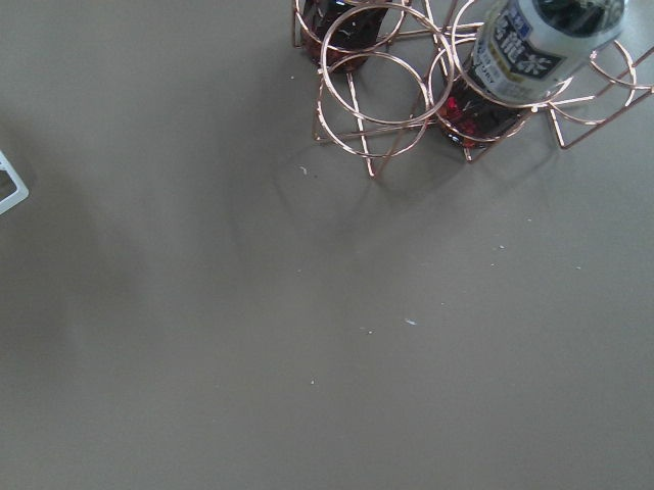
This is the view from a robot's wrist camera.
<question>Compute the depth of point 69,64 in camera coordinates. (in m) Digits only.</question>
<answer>0.406</answer>
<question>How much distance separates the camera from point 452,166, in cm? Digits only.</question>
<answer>41.9</answer>
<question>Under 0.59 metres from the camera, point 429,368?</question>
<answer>yes</answer>
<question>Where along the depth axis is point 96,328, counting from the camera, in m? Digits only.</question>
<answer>0.373</answer>
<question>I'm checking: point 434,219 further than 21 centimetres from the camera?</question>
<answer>yes</answer>
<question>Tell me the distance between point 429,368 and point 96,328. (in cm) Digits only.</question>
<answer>26.8</answer>
